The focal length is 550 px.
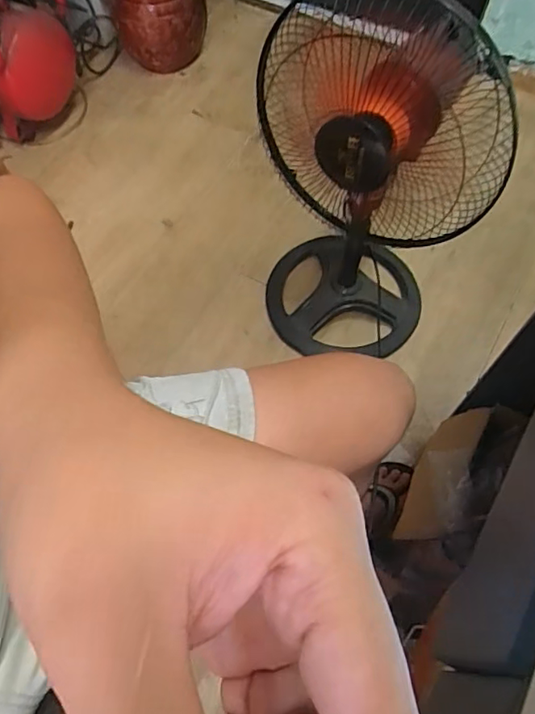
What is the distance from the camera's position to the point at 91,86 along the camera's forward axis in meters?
1.540

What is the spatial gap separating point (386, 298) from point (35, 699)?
965 mm

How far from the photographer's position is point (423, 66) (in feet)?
2.098

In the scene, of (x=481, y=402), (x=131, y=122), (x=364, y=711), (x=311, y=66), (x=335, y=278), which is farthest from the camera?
(x=131, y=122)

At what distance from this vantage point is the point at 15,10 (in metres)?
1.237

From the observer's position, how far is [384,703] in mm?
108

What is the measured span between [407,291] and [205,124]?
2.391 ft

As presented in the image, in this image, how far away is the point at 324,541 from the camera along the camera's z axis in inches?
4.68

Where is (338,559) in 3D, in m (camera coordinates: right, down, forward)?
(0.015, 0.044, 0.118)

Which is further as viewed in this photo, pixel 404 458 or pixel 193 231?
pixel 193 231

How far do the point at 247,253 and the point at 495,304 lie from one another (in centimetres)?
55.6

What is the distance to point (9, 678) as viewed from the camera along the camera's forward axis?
1.218 feet

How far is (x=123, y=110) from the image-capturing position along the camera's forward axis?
151.6 centimetres

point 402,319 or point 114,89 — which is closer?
point 402,319

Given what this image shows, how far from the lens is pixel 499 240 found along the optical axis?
125.5 cm

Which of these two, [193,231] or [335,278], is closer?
[335,278]

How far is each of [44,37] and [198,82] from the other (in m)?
0.414

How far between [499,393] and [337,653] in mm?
827

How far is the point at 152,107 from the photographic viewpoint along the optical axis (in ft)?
4.937

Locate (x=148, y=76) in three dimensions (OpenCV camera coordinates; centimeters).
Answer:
(-34.1, -79.8, 159.3)

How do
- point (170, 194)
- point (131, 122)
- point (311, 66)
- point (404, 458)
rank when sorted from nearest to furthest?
point (311, 66)
point (404, 458)
point (170, 194)
point (131, 122)

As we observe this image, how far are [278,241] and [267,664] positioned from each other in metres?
1.194

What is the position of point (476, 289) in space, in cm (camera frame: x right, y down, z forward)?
(44.4, -14.2, 120.0)
